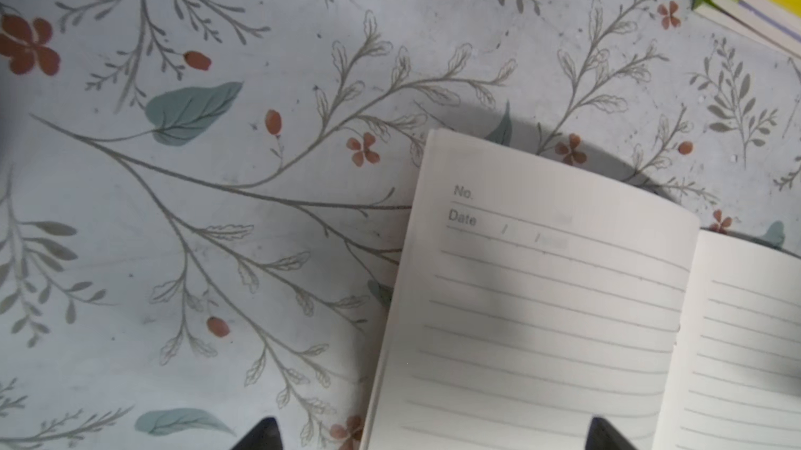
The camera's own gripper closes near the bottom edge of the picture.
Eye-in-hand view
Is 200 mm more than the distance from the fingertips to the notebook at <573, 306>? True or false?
True
